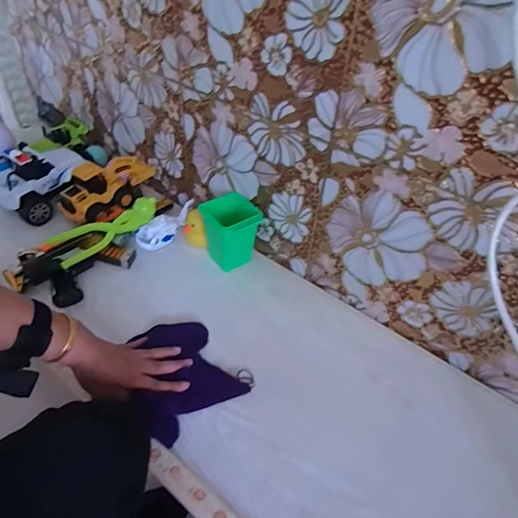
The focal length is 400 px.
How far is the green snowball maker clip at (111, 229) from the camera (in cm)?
72.5
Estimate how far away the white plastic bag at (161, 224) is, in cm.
76.7
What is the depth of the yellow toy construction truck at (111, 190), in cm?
80.3
